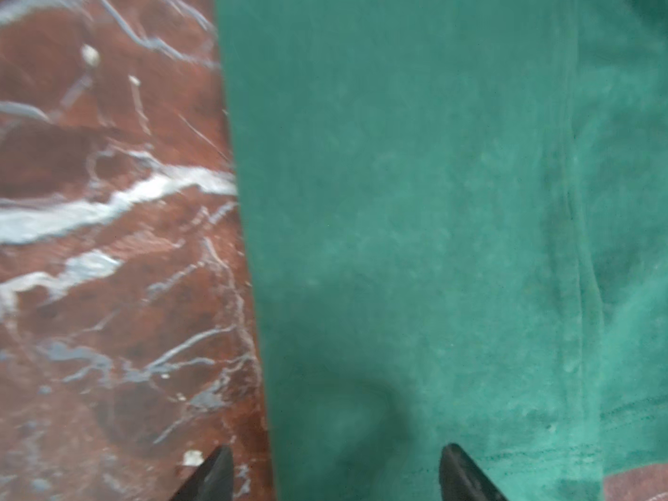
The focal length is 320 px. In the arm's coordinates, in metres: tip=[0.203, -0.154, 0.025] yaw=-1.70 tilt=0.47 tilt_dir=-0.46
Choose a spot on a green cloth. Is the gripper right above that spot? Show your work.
Green cloth: pixel (517, 174)
Spot straight below the gripper: (327, 439)
Gap right in the picture: about 0.065 m
Gap up in the picture: about 0.086 m
Picture right, in the arm's axes = (cos(yaw), sin(yaw)) = (cos(-1.70), sin(-1.70)) = (-0.129, -0.992)
Picture up, in the arm's axes = (-sin(yaw), cos(yaw)) = (0.992, -0.129)
Move = gap right * picture right + gap up * picture up = 0.065 * (-0.129, -0.992) + 0.086 * (0.992, -0.129) = (0.077, -0.076) m
Goal = tip + move = (0.203, -0.154) + (0.077, -0.076) = (0.280, -0.230) m
Length of the move = sqrt(0.077^2 + (-0.076)^2) = 0.108 m
Lined up (within 0.02 m)? 0.108 >= 0.02, so no
